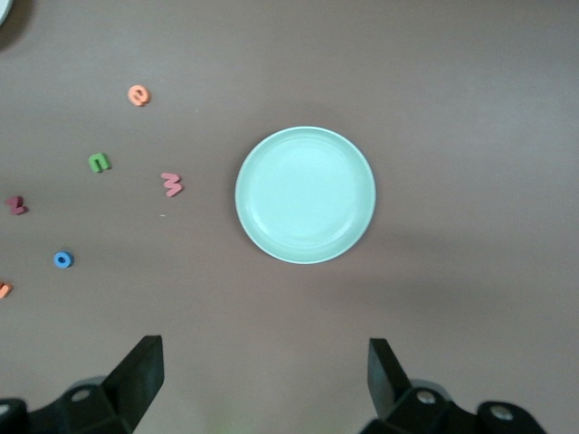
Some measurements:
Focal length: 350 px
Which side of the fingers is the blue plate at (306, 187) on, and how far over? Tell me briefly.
Looks like 3.5 cm right.
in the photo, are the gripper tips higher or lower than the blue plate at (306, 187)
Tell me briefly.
The gripper tips are lower in the photo.
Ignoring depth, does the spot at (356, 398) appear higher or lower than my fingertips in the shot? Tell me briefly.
In the shot, the spot at (356, 398) appears lower than the fingertips.
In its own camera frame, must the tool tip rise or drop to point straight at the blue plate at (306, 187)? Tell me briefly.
Move up in the image.
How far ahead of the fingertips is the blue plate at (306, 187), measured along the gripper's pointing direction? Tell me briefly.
Around 36.1 cm to go.
